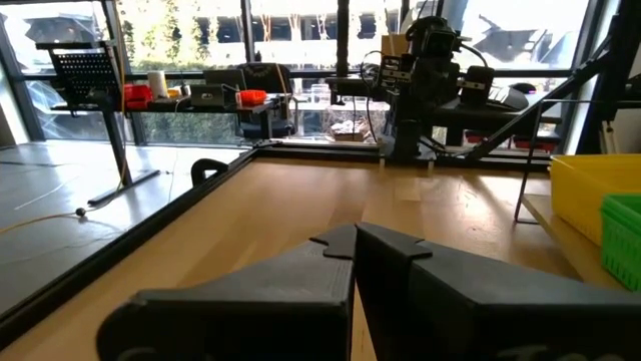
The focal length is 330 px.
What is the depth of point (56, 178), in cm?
222.6
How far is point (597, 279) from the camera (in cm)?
31.3
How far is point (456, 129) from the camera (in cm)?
106.9
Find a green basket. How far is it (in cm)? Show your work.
Position in the image: (622, 205)
Edges: (620, 195), (620, 281)
Size in the image = 281 - 195 = 86 px
Actual size ≈ 8.2 cm
Depth = focal length * actual size / size in the image = 330 * 8.2 / 86 = 31.5 cm
